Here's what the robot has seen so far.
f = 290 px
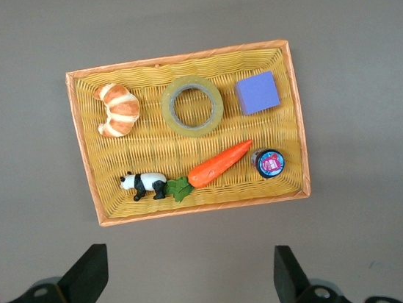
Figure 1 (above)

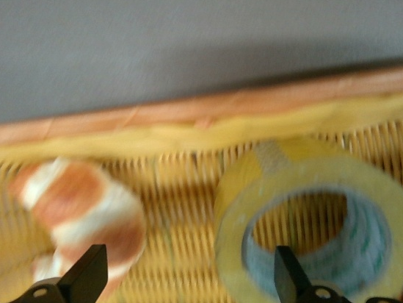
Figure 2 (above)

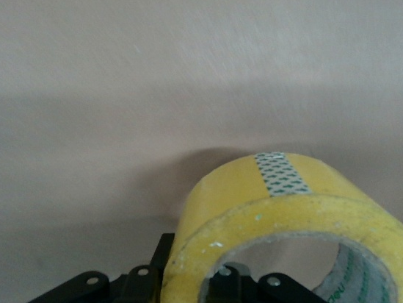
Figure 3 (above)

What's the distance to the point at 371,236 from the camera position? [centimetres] 10.0
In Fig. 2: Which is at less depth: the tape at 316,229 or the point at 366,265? point at 366,265
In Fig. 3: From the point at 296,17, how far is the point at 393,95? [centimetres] 8.4
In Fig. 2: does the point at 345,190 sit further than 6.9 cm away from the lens yes
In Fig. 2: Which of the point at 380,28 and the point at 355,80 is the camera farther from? point at 380,28
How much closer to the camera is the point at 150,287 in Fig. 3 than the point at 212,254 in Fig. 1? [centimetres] 48.4
